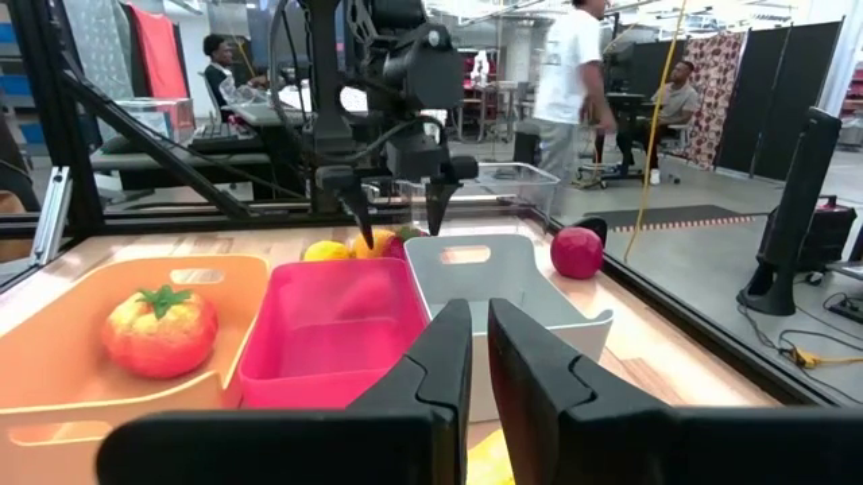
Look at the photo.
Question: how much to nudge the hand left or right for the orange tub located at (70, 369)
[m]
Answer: It comes to 0.283 meters left.

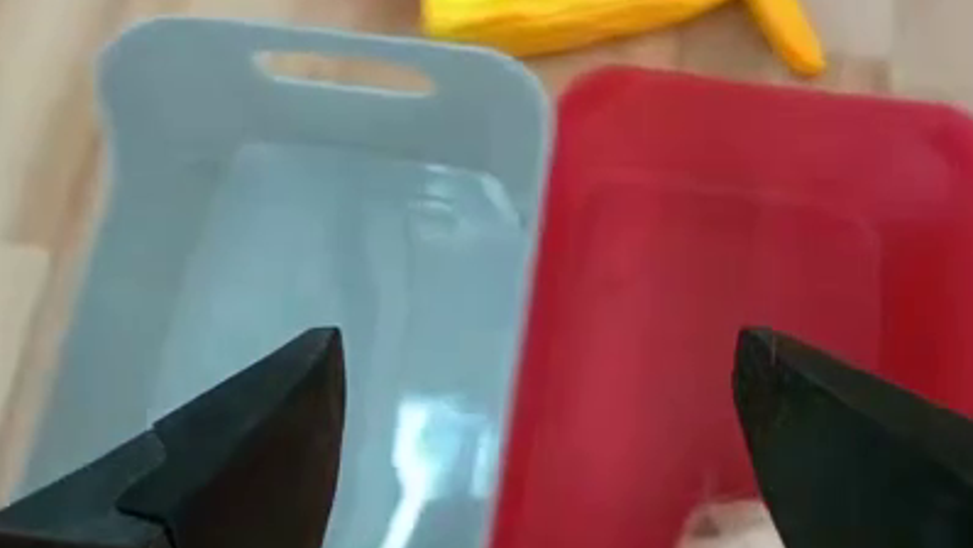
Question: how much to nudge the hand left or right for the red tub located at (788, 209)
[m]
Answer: It comes to 0.103 meters right.

